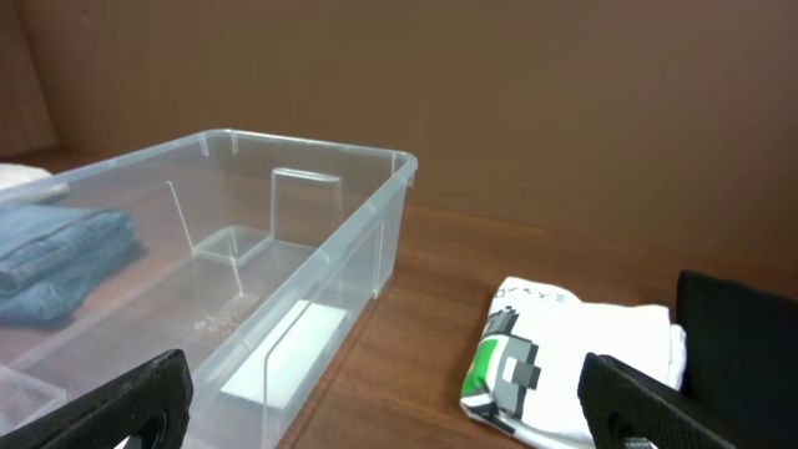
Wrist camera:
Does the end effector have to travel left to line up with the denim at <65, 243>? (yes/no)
Yes.

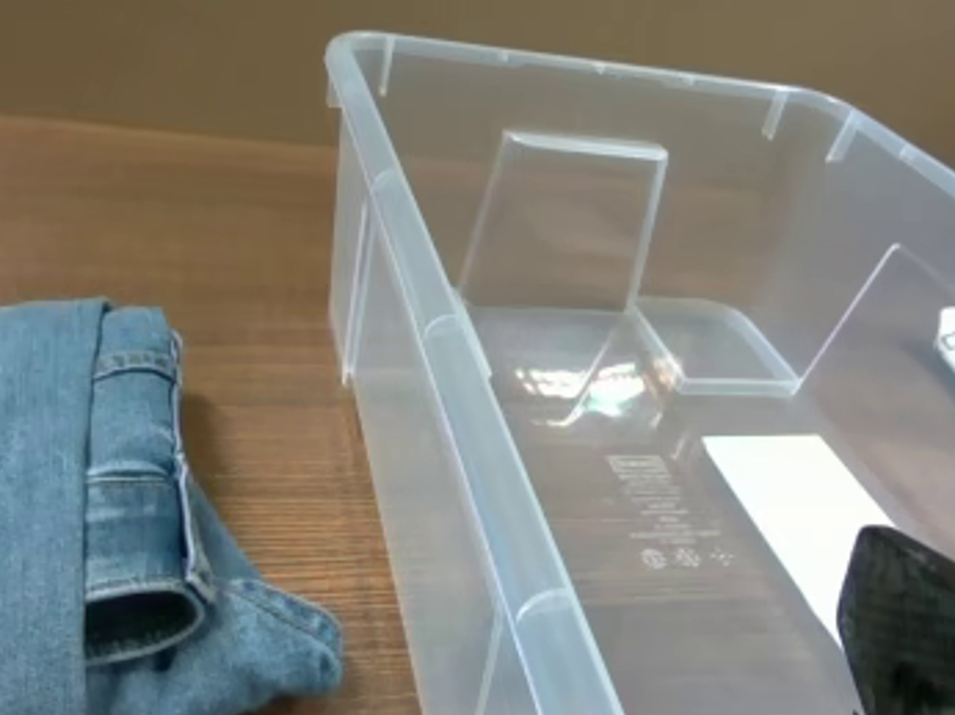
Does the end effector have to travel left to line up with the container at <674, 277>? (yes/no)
No.

